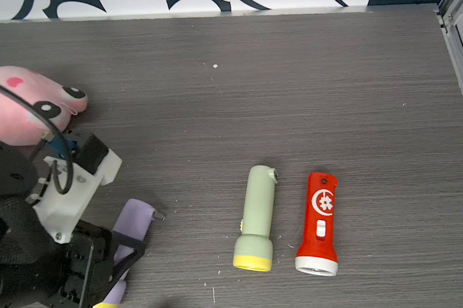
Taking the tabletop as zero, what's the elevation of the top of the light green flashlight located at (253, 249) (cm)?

Measured up from the tabletop, the highest point of the light green flashlight located at (253, 249) is at 4.3 cm.

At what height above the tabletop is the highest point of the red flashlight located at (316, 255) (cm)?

Measured up from the tabletop, the highest point of the red flashlight located at (316, 255) is at 4.7 cm.

